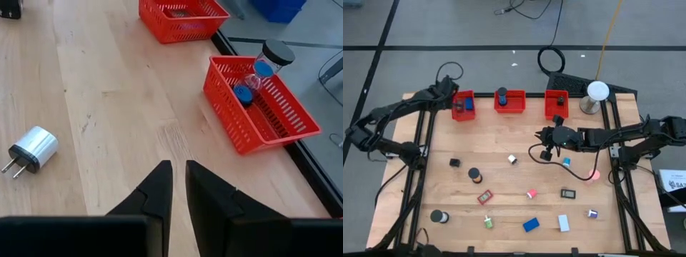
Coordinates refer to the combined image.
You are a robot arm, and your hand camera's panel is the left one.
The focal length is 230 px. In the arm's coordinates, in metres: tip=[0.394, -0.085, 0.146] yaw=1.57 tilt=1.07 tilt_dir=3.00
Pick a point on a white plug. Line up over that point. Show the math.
White plug: pixel (31, 152)
Where the gripper would land: (131, 244)
Error right in the image: about -0.103 m
Error up in the image: about 0.064 m
Image right, in the arm's axes = (cos(yaw), sin(yaw)) = (cos(1.57), sin(1.57)) = (0.001, 1.000)
Image up, in the arm's axes = (-sin(yaw), cos(yaw)) = (-1.000, 0.001)
Move = error right * image right + error up * image up = -0.103 * (0.001, 1.000) + 0.064 * (-1.000, 0.001) = (-0.064, -0.103) m
Goal = tip + move = (0.394, -0.085) + (-0.064, -0.103) = (0.330, -0.188) m
Length of the move = sqrt((-0.064)^2 + (-0.103)^2) = 0.121 m
Already lined up (within 0.02 m)? 0.121 >= 0.02, so no
